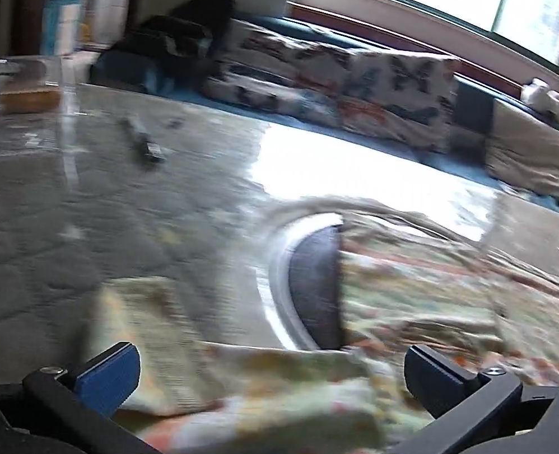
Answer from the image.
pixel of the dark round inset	(315, 289)
